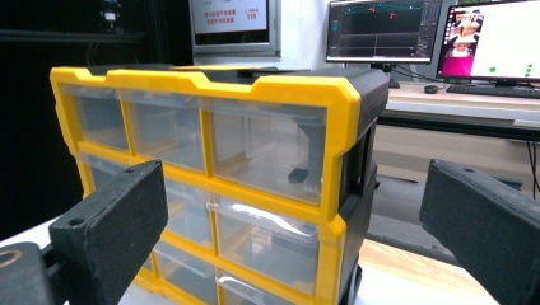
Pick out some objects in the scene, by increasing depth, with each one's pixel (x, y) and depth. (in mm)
1. yellow storage drawer cabinet: [270, 174], 235 mm
2. black keyboard: [512, 92], 1244 mm
3. computer monitor: [496, 42], 1316 mm
4. black computer mouse: [429, 89], 1330 mm
5. computer monitor: [234, 27], 1523 mm
6. computer monitor: [377, 33], 1567 mm

